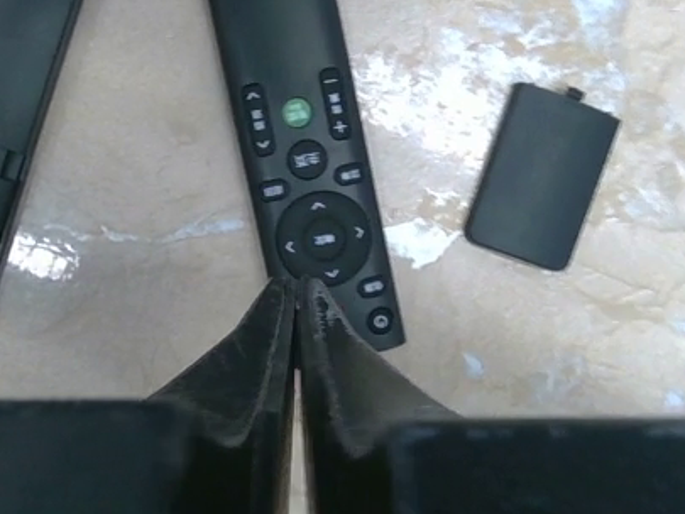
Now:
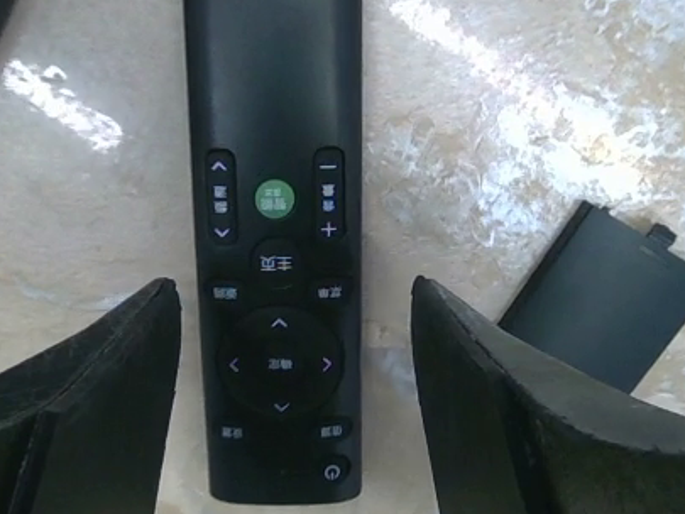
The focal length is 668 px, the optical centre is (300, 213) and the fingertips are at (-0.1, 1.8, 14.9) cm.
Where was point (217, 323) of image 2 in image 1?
[271, 216]
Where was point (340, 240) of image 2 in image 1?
[351, 134]
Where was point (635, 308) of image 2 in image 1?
[570, 151]
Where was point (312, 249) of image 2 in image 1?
[331, 144]
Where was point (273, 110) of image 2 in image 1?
[283, 49]
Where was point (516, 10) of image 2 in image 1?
out of view
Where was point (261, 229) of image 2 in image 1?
[291, 136]
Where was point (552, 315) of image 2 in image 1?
[513, 171]
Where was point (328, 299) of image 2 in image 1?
[351, 180]
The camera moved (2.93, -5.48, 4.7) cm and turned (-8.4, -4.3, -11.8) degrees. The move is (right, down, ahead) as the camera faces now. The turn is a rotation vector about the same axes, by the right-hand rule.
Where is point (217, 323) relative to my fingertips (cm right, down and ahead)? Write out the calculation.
Same point in image 1: (271, 216)
Lens distortion: small
Without the rotation = (271, 216) rotated by (8.4, 4.3, 11.8) degrees = (331, 117)
Disparity in y = 117 − 323 = -206 px
Pixels from centre = 117 − 213 = -96 px
Depth = (focal length × move down − pixels from centre × move ahead) ÷ disparity = (668 × (-5.48) − (-96) × 4.7) ÷ (-206) = (-3660.64 − (-451.2)) ÷ (-206) = -3209.44 ÷ (-206) = 15.6 cm
Right of the camera = (x − centre x) × depth ÷ focal length = (217 − 300) × 15.6 ÷ 668 = -1.9 cm
Down from the camera = (y − centre y) × depth ÷ focal length = (323 − 213) × 15.6 ÷ 668 = 2.6 cm
Offset = (right, down, depth) − fingertips = (-1.9, 2.6, 15.6) − (-0.1, 1.8, 14.9) = (-1.8, 0.8, 0.7) cm
If I closed now, would that point be between the fingertips? maybe
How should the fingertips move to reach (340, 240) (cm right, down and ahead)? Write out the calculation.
Same point in image 1: (351, 134)
Lens distortion: small
Without the rotation = (351, 134) rotated by (8.4, 4.3, 11.8) degrees = (430, 50)
Disparity in y = 50 − 240 = -190 px
Pixels from centre = 50 − 213 = -163 px
Depth = (focal length × move down − pixels from centre × move ahead) ÷ disparity = (668 × (-5.48) − (-163) × 4.7) ÷ (-190) = (-3660.64 − (-766.1)) ÷ (-190) = -2894.54 ÷ (-190) = 15.2 cm
Right of the camera = (x − centre x) × depth ÷ focal length = (340 − 300) × 15.2 ÷ 668 = 0.9 cm
Down from the camera = (y − centre y) × depth ÷ focal length = (240 − 213) × 15.2 ÷ 668 = 0.6 cm
Offset = (right, down, depth) − fingertips = (0.9, 0.6, 15.2) − (-0.1, 1.8, 14.9) = (1.0, -1.2, 0.3) cm
If I closed now, would that point be between the fingertips? maybe
